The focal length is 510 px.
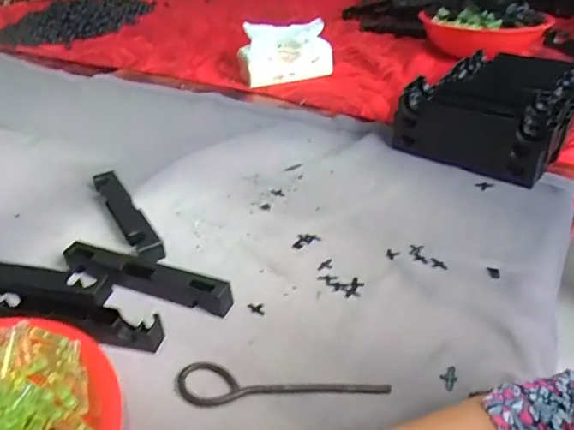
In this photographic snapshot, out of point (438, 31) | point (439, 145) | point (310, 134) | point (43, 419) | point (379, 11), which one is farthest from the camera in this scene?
point (379, 11)

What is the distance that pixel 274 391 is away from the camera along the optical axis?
0.42 metres

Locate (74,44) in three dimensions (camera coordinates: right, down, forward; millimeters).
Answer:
(-539, -431, 1285)

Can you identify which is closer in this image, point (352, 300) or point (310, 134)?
point (352, 300)

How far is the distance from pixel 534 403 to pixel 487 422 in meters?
0.03

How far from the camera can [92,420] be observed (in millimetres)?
406

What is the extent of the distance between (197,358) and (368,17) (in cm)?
104.3

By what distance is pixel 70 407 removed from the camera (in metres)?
0.41

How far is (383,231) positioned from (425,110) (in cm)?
19.4

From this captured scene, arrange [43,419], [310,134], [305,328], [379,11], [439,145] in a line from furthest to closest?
[379,11]
[310,134]
[439,145]
[305,328]
[43,419]

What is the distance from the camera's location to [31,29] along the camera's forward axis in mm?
1324

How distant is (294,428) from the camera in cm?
40.0

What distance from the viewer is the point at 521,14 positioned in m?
1.00

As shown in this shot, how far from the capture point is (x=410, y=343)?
45.1 centimetres

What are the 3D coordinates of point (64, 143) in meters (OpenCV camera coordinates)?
(-0.359, -0.116, 0.819)

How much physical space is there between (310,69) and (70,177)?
1.576ft

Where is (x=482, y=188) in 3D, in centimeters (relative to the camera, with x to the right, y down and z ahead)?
(25.0, -3.3, 64.8)

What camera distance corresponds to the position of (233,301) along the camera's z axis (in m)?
0.50

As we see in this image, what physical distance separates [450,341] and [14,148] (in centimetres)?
69.7

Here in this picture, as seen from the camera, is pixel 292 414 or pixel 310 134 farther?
pixel 310 134

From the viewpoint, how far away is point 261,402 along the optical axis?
41.3 cm

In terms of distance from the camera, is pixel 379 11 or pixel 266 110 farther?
pixel 379 11

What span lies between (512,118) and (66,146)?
0.66 meters
